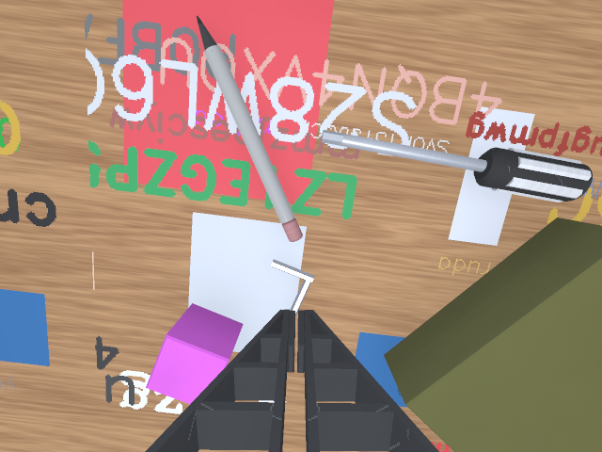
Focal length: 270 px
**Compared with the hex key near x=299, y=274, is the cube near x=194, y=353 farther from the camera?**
Nope.

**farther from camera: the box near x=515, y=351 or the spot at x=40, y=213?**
The spot at x=40, y=213.

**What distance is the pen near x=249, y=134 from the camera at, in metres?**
About 0.130 metres.

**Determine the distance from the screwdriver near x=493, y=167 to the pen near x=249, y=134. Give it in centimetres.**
About 11.6 centimetres.

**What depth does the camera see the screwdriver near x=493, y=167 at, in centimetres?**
About 12.4 centimetres.

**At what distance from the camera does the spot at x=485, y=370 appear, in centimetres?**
About 12.4 centimetres.

